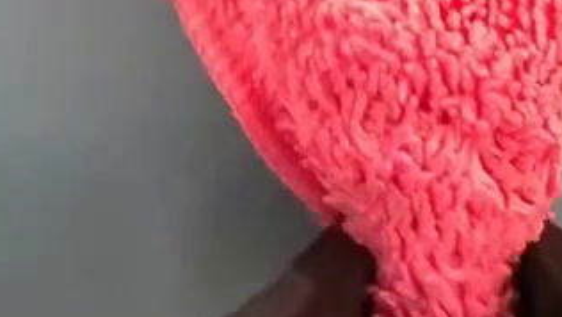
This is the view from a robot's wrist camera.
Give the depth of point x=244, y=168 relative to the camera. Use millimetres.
105
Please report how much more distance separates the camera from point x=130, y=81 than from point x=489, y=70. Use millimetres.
25
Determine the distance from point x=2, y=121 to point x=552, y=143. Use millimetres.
84
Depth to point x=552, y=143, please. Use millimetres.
75
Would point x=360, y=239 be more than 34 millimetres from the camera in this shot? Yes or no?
Yes.
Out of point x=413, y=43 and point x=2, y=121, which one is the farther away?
point x=2, y=121
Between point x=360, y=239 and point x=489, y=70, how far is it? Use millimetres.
30
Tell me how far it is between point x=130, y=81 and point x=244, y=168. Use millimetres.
24
